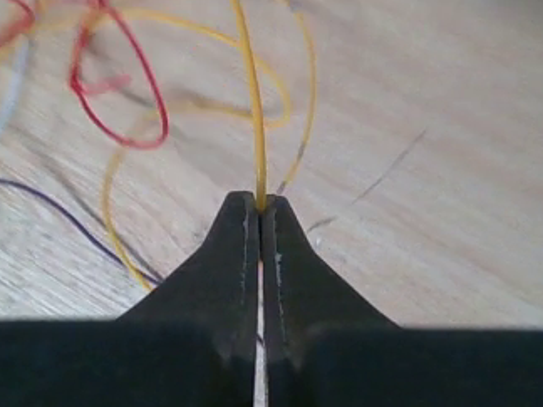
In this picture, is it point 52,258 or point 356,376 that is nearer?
point 356,376

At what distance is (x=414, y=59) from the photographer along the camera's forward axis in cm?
22.4

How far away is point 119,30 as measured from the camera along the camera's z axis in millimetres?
239

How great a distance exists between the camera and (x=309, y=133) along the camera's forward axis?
237mm

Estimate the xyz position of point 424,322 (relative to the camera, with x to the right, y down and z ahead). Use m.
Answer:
(0.057, 0.044, 0.249)

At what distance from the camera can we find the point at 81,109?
249 millimetres

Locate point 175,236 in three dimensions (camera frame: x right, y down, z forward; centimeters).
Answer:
(-3.7, 1.3, 25.6)

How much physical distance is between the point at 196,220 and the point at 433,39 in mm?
109

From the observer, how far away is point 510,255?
23.7cm

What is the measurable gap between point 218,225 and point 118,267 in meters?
0.15

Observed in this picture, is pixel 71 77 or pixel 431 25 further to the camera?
pixel 71 77

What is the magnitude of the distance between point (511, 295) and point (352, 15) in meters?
0.12

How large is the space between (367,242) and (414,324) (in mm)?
36

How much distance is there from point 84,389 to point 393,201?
213mm

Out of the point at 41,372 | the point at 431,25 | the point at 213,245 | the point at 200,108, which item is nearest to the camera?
the point at 41,372

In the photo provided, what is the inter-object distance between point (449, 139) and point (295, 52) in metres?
0.06

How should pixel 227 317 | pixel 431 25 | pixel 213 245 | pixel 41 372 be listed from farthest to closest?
1. pixel 431 25
2. pixel 213 245
3. pixel 227 317
4. pixel 41 372

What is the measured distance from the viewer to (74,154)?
25.5 cm

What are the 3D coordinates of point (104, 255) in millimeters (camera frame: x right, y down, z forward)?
(-66, 20, 264)

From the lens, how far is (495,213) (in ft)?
0.77

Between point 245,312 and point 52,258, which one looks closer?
point 245,312

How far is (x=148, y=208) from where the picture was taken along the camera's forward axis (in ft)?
0.84

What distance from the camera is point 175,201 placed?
25.3 centimetres
